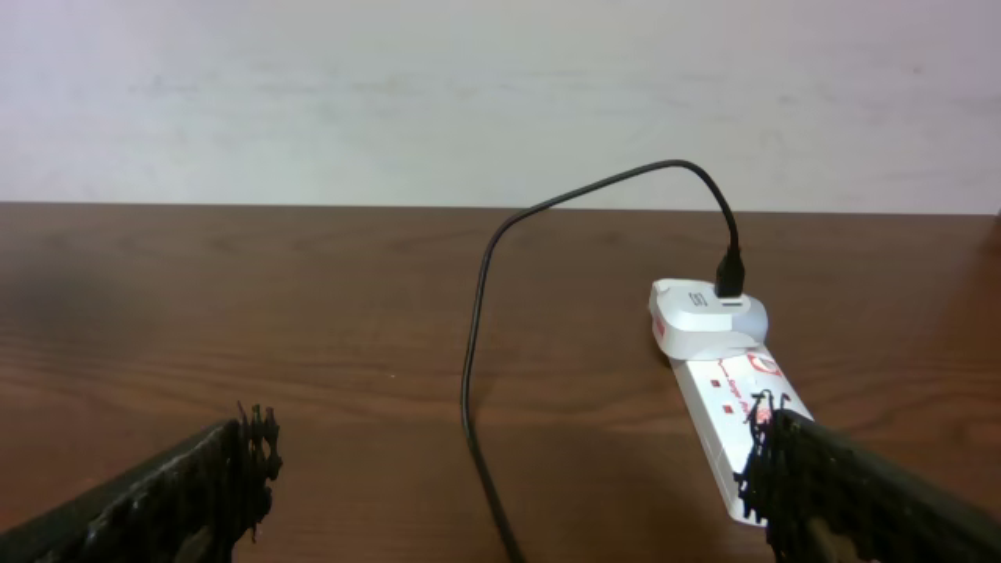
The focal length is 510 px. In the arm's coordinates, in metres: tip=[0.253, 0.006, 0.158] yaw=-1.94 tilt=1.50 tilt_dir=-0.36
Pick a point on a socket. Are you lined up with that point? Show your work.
Socket: pixel (728, 398)
Spot straight below the gripper: below the image
Offset right in the image ~ 0.134 m
Offset up in the image ~ 0.168 m
Image right, in the arm's axes = (cos(yaw), sin(yaw)) = (cos(-1.94), sin(-1.94)) = (-0.361, -0.933)
Image up, in the arm's axes = (-sin(yaw), cos(yaw)) = (0.933, -0.361)
Move = offset right * image right + offset up * image up = 0.134 * (-0.361, -0.933) + 0.168 * (0.933, -0.361) = (0.108, -0.186) m
New position = tip + move = (0.253, 0.006) + (0.108, -0.186) = (0.361, -0.180) m
Distance to move = sqrt(0.108**2 + (-0.186)**2) = 0.215 m
Lined up (within 0.02 m)? 0.215 >= 0.02, so no
